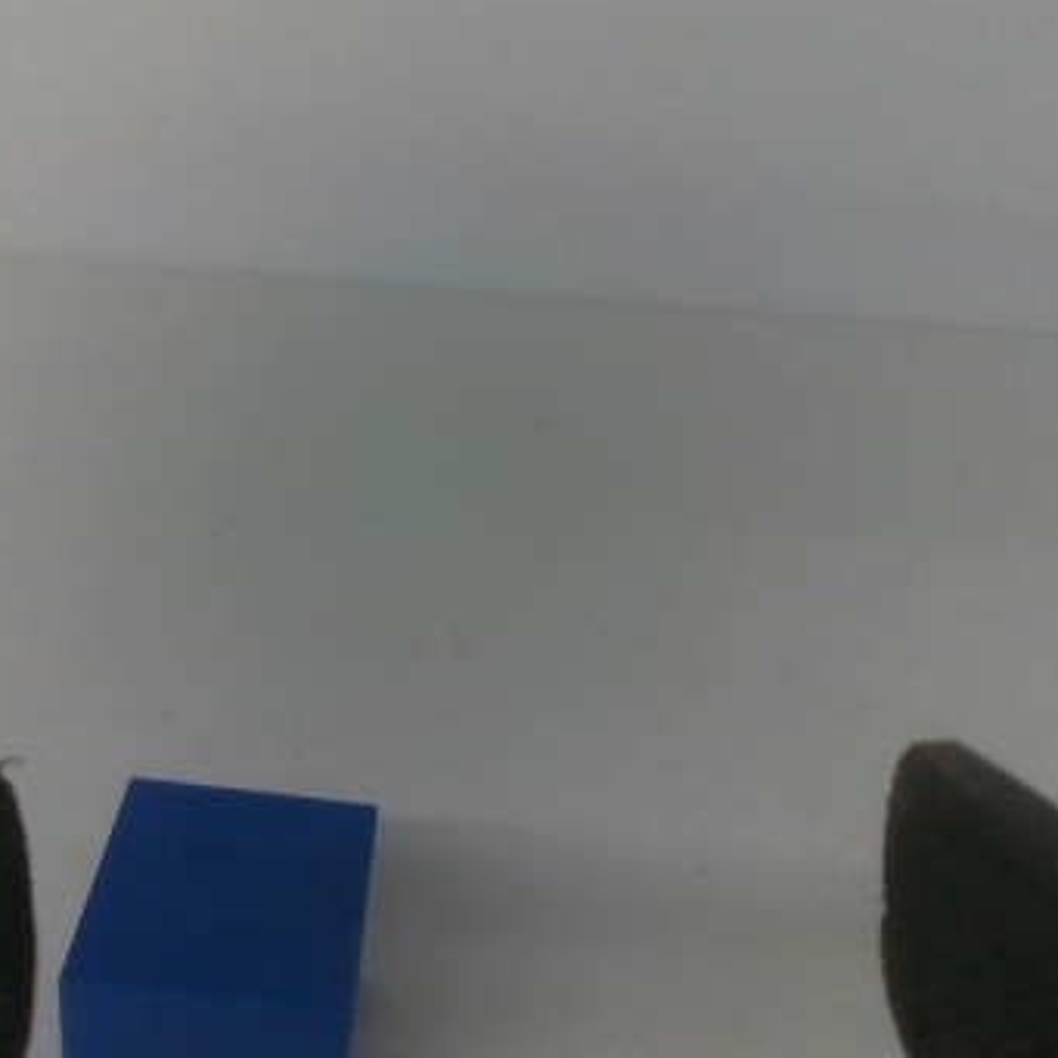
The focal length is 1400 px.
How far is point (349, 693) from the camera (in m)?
0.389
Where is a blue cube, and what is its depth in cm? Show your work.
Location: (218, 919)
Edges: (83, 915), (361, 946)
Size in pixels = sqrt((361 - 83)**2 + (946 - 915)**2) = 280 px
Actual size ~ 5.1 cm
Depth = focal length * actual size / size in pixels = 1400 * 5.1 / 280 = 25.5 cm
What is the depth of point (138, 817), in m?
0.273
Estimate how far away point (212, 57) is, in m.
0.571
